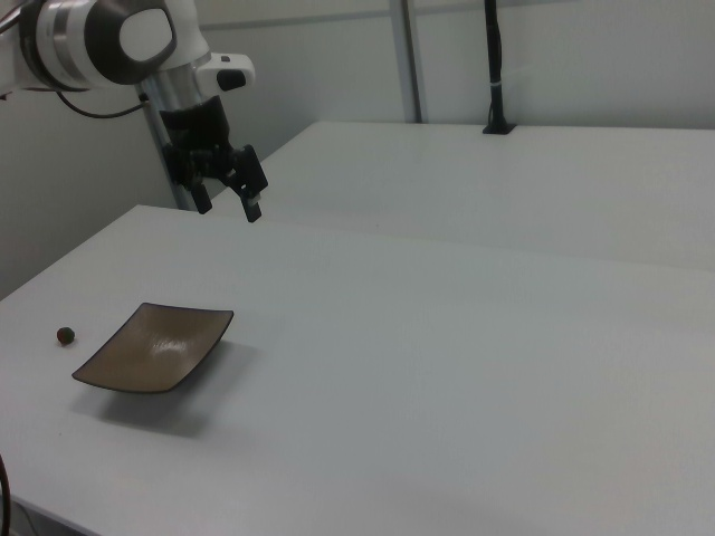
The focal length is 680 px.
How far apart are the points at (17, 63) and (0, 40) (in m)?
0.025
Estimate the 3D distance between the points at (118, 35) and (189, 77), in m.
0.118
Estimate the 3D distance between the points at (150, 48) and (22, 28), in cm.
13.3
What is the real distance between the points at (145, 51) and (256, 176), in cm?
21.5
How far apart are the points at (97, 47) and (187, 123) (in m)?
0.160
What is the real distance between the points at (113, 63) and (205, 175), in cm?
22.8
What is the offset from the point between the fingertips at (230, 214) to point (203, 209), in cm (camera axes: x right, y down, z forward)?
-4.0, -0.9, 1.7
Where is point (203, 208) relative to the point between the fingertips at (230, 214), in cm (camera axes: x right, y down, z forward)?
-4.0, -1.1, 1.7
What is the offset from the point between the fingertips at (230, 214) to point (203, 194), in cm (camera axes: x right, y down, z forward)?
-3.9, -2.9, 1.3
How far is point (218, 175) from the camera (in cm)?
85.8
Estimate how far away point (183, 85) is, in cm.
77.8
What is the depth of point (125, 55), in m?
0.677
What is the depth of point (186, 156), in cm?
88.0
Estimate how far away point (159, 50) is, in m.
0.709
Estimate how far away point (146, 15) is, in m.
0.689
